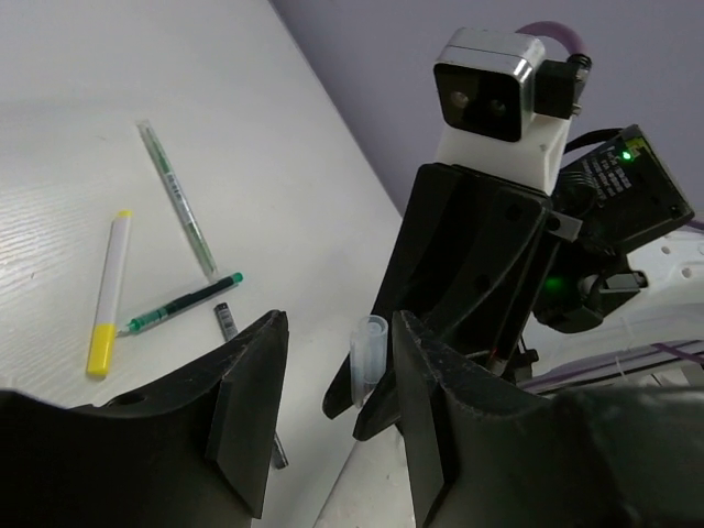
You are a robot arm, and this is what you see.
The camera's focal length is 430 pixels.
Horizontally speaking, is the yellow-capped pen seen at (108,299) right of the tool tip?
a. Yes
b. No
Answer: b.
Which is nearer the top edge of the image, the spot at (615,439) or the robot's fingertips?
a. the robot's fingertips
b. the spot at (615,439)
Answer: a.
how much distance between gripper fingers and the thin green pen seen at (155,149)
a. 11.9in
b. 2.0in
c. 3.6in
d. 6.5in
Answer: a.
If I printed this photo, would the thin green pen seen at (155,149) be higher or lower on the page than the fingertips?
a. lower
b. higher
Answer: b.
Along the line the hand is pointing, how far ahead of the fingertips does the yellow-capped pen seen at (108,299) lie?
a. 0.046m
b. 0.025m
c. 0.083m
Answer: c.
